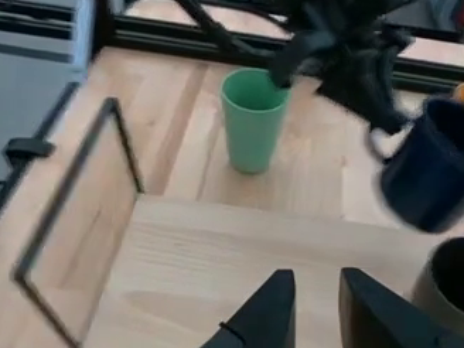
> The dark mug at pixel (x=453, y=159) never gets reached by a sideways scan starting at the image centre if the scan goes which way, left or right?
Left
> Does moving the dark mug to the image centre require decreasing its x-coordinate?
Yes
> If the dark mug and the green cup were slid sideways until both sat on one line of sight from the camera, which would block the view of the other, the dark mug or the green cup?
The dark mug
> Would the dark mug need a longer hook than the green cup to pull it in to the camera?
No
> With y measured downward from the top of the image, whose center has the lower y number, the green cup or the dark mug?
The green cup
